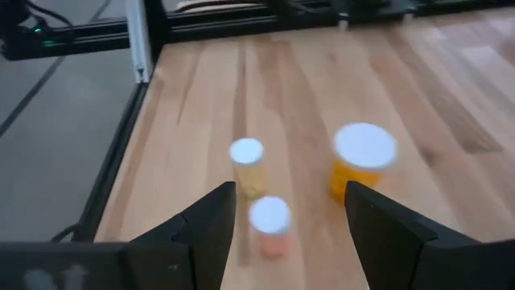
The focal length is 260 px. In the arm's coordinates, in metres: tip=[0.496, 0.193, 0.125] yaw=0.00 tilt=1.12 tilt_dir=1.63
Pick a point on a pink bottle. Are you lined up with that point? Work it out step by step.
Pink bottle: at (269, 225)
Going straight down, the gripper lands at: (295, 280)
Offset right in the picture ≈ -0.013 m
Offset up in the picture ≈ 0.015 m
Picture right, in the arm's axes = (cos(yaw), sin(yaw)) = (cos(0.00), sin(0.00)) = (1.000, 0.000)
Picture up, in the arm's axes = (-sin(yaw), cos(yaw)) = (0.000, 1.000)
Move = offset right × picture right + offset up × picture up = -0.013 × (1.000, 0.000) + 0.015 × (0.000, 1.000) = (-0.013, 0.015) m
Goal = tip + move = (0.496, 0.193) + (-0.013, 0.015) = (0.483, 0.208) m
Distance to move = √((-0.013)² + 0.015²) = 0.01985 m
Lined up (within 0.02 m)? 0.01985 < 0.02, so yes
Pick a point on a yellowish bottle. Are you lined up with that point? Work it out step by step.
Yellowish bottle: at (246, 164)
Going straight down, the gripper lands at: (295, 280)
Offset right in the picture ≈ -0.030 m
Offset up in the picture ≈ 0.066 m
Picture right, in the arm's axes = (cos(yaw), sin(yaw)) = (cos(0.00), sin(0.00)) = (1.000, 0.000)
Picture up, in the arm's axes = (-sin(yaw), cos(yaw)) = (0.000, 1.000)
Move = offset right × picture right + offset up × picture up = -0.030 × (1.000, 0.000) + 0.066 × (0.000, 1.000) = (-0.030, 0.066) m
Goal = tip + move = (0.496, 0.193) + (-0.030, 0.066) = (0.466, 0.259) m
Distance to move = √((-0.030)² + 0.066²) = 0.072 m
Lined up (within 0.02 m)? 0.072 ≥ 0.02, so no
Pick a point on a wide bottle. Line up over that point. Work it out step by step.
Wide bottle: at (361, 164)
Going straight down, the gripper lands at: (295, 280)
Offset right in the picture ≈ 0.054 m
Offset up in the picture ≈ 0.056 m
Picture right, in the arm's axes = (cos(yaw), sin(yaw)) = (cos(0.00), sin(0.00)) = (1.000, 0.000)
Picture up, in the arm's axes = (-sin(yaw), cos(yaw)) = (0.000, 1.000)
Move = offset right × picture right + offset up × picture up = 0.054 × (1.000, 0.000) + 0.056 × (0.000, 1.000) = (0.054, 0.056) m
Goal = tip + move = (0.496, 0.193) + (0.054, 0.056) = (0.550, 0.249) m
Distance to move = √(0.054² + 0.056²) = 0.078 m
Lined up to begin with (within 0.02 m)? 0.078 ≥ 0.02, so no
